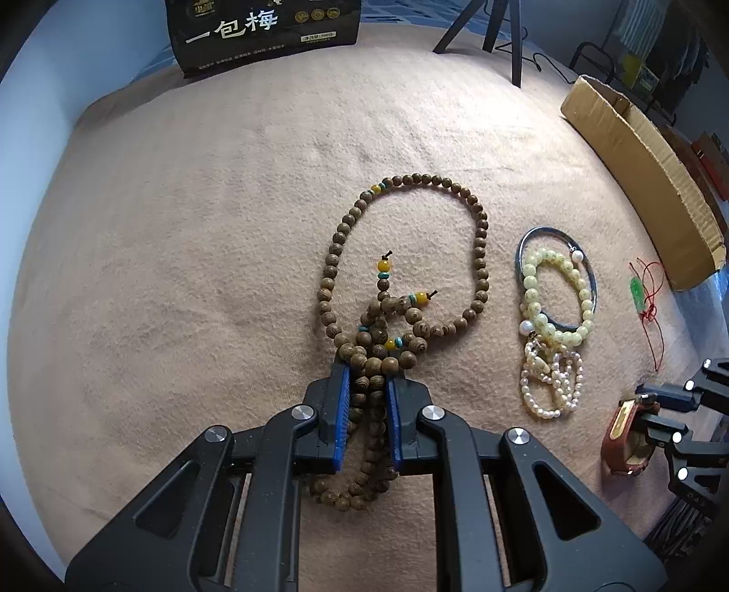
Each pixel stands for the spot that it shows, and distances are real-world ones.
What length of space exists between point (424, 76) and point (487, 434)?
1.025 ft

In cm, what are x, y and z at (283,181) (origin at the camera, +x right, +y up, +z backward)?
(-5.1, 6.6, -16.0)

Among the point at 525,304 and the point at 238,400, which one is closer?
the point at 238,400

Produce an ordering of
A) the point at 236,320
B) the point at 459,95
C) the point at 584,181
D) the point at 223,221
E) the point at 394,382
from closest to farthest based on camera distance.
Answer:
the point at 394,382 < the point at 236,320 < the point at 223,221 < the point at 584,181 < the point at 459,95

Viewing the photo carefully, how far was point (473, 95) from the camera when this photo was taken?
0.221 metres

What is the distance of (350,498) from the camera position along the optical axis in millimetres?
95

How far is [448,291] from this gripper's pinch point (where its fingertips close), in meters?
0.054

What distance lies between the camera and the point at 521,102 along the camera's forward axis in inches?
9.06

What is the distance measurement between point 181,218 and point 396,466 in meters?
0.177

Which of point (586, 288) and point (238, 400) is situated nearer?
point (238, 400)

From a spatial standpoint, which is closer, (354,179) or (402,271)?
(402,271)

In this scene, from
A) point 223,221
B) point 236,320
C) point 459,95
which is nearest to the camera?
point 236,320

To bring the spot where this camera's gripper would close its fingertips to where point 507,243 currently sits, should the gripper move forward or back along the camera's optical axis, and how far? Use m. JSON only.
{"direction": "forward", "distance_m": 0.020}

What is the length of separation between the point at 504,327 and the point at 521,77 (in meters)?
0.385

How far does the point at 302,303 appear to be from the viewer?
0.131 m

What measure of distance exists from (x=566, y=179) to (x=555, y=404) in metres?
0.181

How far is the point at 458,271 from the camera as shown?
0.463 feet

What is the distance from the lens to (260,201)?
0.154m

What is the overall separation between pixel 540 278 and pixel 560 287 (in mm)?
16

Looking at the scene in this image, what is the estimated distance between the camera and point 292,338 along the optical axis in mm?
125

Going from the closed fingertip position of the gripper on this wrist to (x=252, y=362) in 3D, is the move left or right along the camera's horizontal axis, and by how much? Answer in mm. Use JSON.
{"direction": "left", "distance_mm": 52}

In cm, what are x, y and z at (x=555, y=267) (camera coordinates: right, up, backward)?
(11.8, 1.2, -14.6)

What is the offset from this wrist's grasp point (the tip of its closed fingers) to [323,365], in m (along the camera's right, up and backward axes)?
(-0.018, 0.000, 0.010)

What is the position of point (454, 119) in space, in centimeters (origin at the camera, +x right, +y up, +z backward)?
(7.5, 14.0, -19.6)

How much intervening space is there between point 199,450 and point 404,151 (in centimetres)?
19.5

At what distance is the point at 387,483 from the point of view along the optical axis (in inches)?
3.87

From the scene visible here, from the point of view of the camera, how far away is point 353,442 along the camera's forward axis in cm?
10.8
